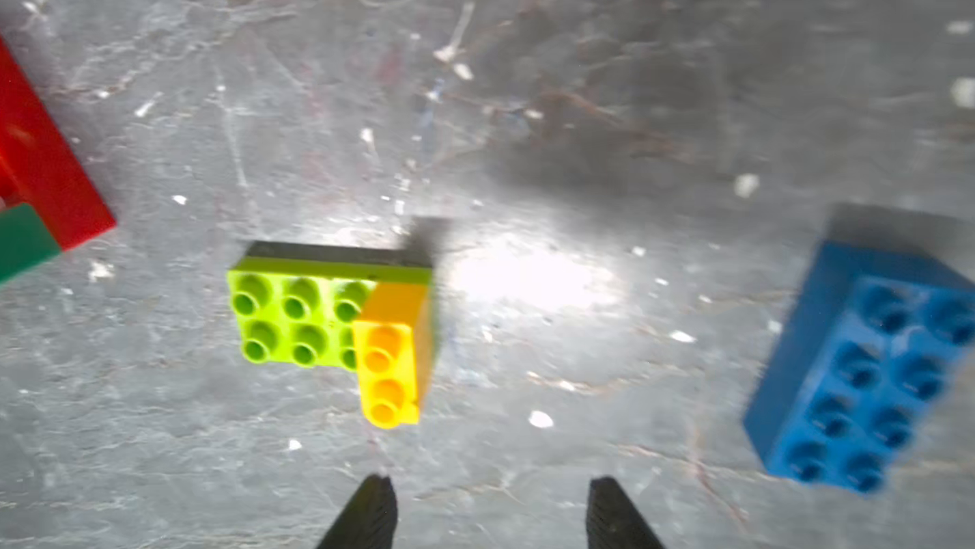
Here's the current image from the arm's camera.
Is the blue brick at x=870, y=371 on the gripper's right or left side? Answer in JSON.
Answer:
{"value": "right"}
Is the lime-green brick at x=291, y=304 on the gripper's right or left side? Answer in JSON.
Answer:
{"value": "left"}
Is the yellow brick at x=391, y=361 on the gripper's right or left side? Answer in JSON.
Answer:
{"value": "left"}
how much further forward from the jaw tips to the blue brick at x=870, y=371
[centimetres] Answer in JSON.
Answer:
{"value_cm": 2.9}
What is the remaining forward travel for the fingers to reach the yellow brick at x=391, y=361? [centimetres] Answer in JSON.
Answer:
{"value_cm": 3.3}
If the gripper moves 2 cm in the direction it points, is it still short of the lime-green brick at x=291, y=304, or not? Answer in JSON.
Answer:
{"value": true}
